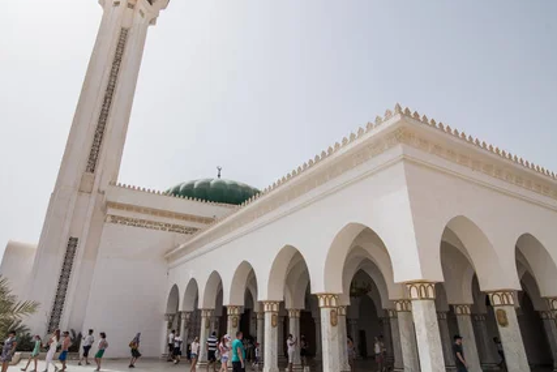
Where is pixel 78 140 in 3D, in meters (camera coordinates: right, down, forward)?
(-8.86, -2.03, 16.62)

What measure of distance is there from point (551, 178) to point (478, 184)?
2.61 metres

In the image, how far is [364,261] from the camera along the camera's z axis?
40.3 ft

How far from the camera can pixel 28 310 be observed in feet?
15.6

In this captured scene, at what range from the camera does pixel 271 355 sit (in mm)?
9248

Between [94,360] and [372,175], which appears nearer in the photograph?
[372,175]

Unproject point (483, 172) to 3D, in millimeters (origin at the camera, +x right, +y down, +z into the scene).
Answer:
(4173, -273, 8018)

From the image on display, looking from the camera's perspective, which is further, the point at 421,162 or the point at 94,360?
the point at 94,360

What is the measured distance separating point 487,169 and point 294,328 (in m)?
6.79

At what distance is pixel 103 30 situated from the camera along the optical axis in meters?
18.5

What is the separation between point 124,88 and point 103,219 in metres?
6.36

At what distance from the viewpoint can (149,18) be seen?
2012 cm

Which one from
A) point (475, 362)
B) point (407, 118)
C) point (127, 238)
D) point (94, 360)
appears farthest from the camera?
point (127, 238)

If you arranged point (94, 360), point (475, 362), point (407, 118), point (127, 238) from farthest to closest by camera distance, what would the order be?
point (127, 238)
point (94, 360)
point (475, 362)
point (407, 118)

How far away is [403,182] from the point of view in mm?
6583

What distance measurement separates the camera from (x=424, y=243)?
251 inches

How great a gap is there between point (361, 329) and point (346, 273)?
344 inches

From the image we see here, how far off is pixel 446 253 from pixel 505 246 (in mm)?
2729

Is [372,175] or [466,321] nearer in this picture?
[372,175]

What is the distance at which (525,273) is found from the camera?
12.5 meters

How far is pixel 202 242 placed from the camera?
13.8 metres

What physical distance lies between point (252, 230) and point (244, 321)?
27.5ft

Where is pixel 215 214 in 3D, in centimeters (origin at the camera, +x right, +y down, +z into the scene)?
(-308, 139, 1869)
